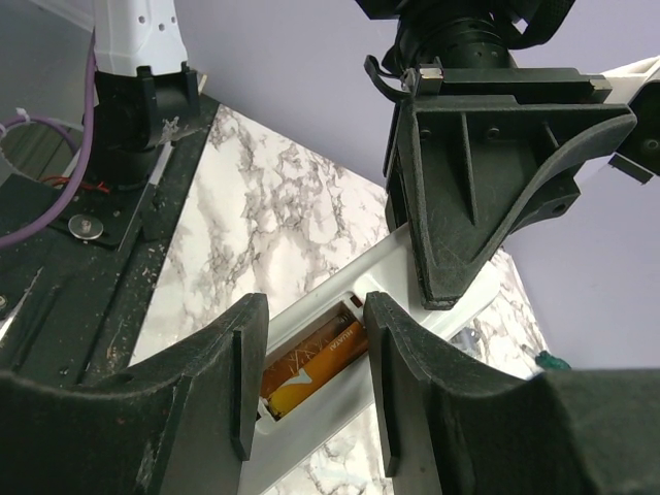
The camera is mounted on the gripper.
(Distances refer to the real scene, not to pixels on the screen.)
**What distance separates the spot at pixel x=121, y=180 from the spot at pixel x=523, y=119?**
The distance separating the spot at pixel x=121, y=180 and the spot at pixel x=523, y=119 is roughly 40.1 cm.

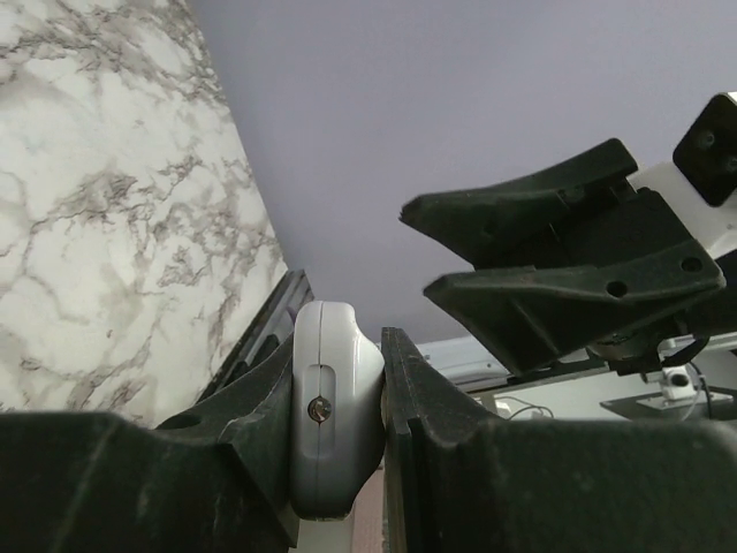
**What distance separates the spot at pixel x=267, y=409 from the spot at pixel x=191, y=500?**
The distance separating the spot at pixel x=267, y=409 and the spot at pixel x=191, y=500 is roughly 3.6 cm.

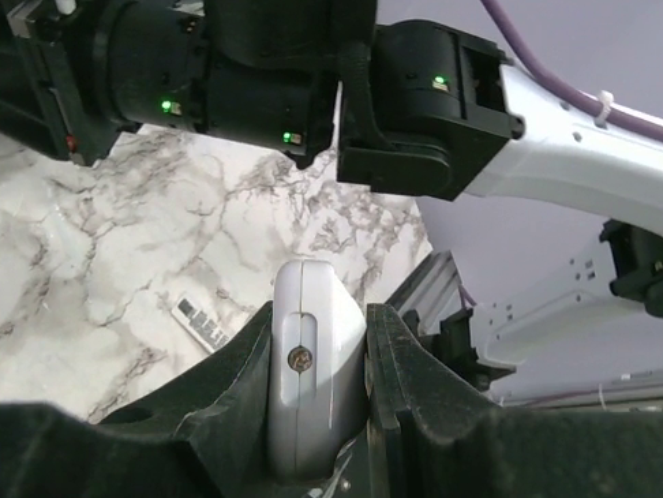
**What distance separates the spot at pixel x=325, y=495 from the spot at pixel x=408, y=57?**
The distance separating the spot at pixel x=325, y=495 and the spot at pixel x=408, y=57 is roughly 40.6 cm.

